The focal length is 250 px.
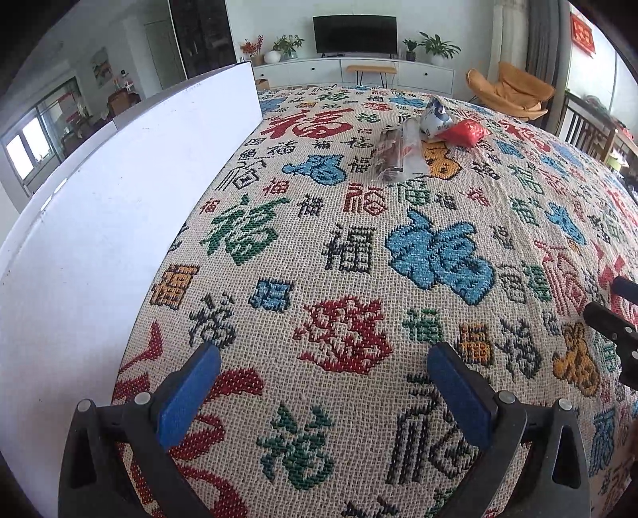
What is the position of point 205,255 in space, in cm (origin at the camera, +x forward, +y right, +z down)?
(15.9, -8.3, -1.3)

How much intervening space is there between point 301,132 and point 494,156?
0.790 feet

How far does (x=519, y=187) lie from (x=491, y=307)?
0.543ft

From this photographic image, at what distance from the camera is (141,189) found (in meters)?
0.126

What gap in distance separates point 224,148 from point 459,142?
24.9 centimetres

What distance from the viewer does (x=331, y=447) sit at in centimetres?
8.8

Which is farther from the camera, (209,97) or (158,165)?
(209,97)

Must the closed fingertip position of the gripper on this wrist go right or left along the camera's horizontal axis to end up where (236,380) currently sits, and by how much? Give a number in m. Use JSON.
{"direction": "left", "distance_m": 0.043}

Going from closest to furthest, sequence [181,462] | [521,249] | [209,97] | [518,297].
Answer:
1. [181,462]
2. [518,297]
3. [521,249]
4. [209,97]

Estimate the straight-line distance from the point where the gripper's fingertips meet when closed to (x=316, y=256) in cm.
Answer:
4.9

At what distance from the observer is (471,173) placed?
0.634 feet

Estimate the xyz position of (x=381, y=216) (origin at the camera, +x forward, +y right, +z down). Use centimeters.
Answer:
(16.6, 4.1, -4.1)

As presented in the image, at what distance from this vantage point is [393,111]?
29.8cm

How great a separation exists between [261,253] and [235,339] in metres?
0.058

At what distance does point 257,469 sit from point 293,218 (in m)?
0.155

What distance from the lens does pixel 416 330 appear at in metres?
0.117

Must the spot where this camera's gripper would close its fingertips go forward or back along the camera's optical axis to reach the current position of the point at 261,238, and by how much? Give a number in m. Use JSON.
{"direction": "forward", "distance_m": 0.032}

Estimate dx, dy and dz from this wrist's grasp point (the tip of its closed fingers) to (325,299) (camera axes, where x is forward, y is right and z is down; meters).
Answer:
(0.001, 0.002, -0.021)

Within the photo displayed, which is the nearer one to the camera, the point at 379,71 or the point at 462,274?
the point at 462,274

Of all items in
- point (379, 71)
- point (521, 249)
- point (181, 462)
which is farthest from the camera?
point (379, 71)

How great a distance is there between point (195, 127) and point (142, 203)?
0.090 m

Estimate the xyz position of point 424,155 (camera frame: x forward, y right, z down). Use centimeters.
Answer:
(21.5, 10.4, -12.1)

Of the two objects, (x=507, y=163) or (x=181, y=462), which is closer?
(x=181, y=462)

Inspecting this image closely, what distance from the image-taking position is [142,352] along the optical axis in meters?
0.118

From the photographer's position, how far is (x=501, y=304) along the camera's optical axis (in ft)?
0.384

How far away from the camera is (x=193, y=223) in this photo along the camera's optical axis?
181mm

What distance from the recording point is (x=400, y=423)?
0.092 meters
